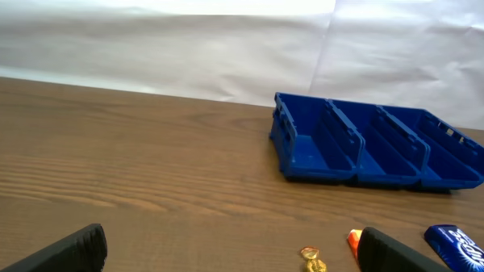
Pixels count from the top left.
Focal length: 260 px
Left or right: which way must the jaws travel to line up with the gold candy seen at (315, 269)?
Right, no doubt.
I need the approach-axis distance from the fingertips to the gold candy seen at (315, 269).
11.3 centimetres forward.
